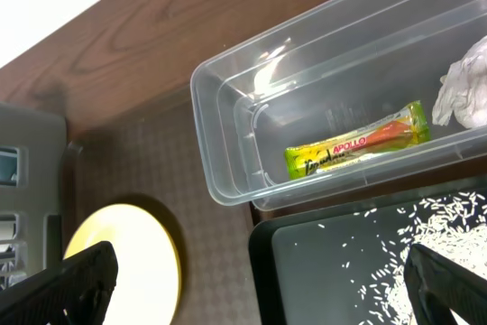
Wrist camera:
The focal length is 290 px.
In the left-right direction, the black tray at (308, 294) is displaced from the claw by 5.1 centimetres to the right.
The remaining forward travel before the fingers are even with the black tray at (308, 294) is 13.9 centimetres.
